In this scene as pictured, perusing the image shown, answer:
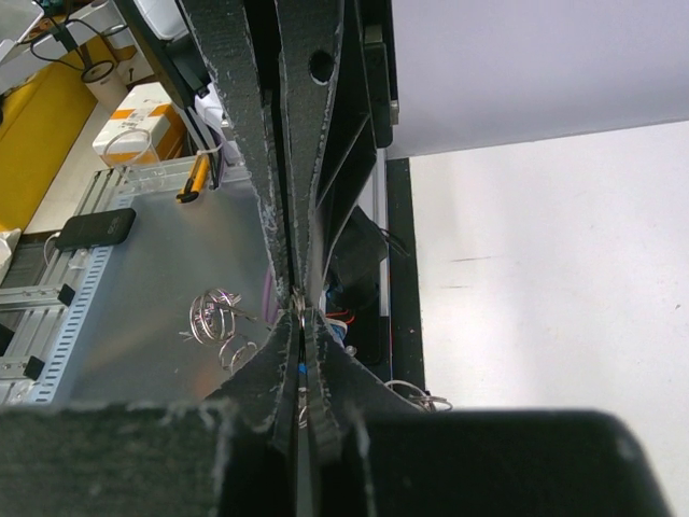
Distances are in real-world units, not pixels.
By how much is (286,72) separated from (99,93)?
9.394 ft

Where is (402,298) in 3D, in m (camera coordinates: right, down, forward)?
(0.072, 0.052, 0.600)

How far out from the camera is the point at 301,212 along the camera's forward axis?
0.155m

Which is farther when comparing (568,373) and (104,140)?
(104,140)

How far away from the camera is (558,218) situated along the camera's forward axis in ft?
2.053

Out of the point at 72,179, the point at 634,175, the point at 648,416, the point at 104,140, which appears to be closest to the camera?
the point at 648,416

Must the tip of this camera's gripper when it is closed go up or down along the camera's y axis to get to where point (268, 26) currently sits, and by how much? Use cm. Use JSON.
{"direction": "up", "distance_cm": 9.1}

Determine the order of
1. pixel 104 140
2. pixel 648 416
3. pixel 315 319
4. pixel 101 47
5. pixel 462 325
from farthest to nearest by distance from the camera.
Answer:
pixel 101 47
pixel 104 140
pixel 462 325
pixel 648 416
pixel 315 319

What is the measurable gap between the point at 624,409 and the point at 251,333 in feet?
1.389

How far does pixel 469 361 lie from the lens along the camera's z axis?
1.752ft

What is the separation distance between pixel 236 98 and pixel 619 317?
1.717 feet

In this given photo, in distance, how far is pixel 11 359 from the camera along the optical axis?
641 mm

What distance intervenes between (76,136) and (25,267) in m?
0.892

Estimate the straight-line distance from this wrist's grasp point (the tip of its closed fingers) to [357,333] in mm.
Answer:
434

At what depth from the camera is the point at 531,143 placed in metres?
0.718

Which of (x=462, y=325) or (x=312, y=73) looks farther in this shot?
(x=462, y=325)

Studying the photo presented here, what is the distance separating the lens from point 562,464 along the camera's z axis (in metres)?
0.031

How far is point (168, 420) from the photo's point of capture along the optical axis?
3.2 centimetres

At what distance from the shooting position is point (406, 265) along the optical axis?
0.630 meters

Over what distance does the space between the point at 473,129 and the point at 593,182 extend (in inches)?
8.17

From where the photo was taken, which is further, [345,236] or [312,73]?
[345,236]

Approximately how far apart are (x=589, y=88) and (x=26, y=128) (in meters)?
2.436

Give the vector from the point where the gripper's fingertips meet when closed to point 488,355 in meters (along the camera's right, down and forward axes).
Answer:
(0.173, 0.090, 0.385)

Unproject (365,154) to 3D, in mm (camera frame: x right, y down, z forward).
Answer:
(8, -43, 196)

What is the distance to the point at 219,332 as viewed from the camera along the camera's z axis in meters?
0.619

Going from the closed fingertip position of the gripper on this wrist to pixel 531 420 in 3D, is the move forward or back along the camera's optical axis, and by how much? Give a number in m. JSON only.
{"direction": "back", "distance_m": 0.115}

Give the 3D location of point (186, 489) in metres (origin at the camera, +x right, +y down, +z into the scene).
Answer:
(-0.010, 0.015, 0.029)
